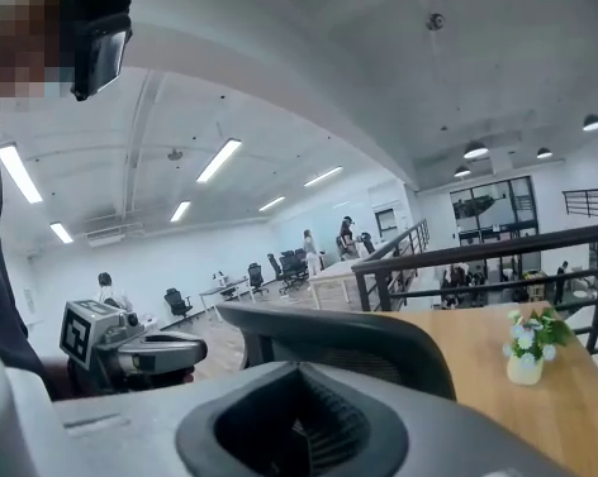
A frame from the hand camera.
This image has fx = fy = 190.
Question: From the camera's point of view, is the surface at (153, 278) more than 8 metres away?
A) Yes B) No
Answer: B

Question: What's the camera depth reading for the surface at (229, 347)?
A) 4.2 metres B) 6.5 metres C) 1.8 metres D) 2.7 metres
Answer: D

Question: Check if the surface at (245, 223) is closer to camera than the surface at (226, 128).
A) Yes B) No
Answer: B

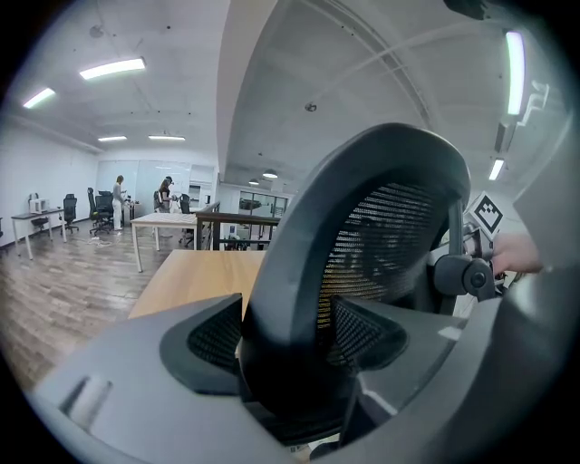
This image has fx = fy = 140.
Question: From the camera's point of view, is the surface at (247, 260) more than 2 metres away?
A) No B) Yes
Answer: A

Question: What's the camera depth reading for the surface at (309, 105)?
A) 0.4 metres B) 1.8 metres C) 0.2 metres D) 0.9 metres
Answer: B

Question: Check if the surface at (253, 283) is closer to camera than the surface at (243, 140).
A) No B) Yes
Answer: B

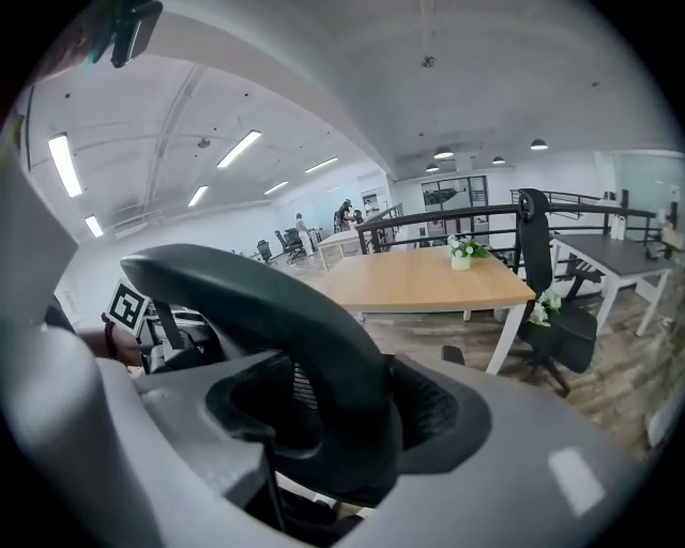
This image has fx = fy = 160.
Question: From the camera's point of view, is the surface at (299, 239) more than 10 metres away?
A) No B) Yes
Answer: A

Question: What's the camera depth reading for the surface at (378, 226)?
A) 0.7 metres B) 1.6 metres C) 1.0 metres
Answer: B

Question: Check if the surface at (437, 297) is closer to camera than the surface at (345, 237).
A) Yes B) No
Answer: A

